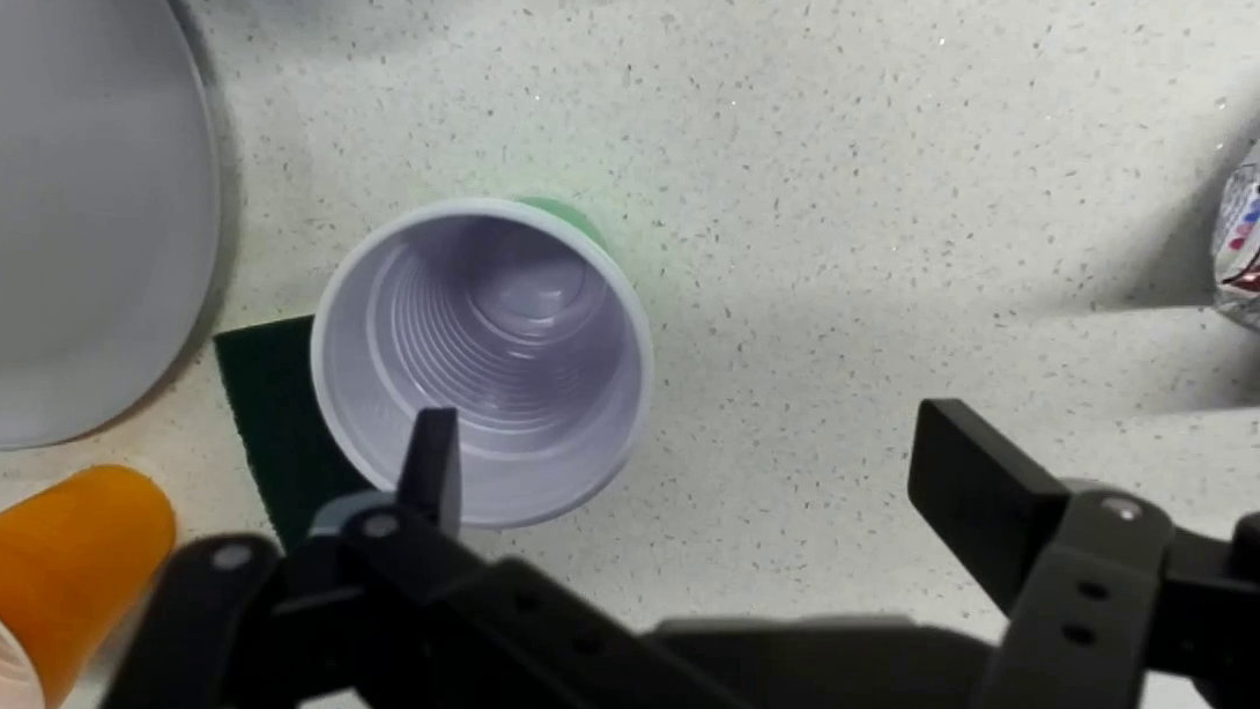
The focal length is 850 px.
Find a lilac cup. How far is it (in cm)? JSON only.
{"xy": [532, 392], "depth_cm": 27.9}
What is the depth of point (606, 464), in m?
0.246
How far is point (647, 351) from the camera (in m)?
0.231
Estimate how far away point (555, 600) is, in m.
0.093
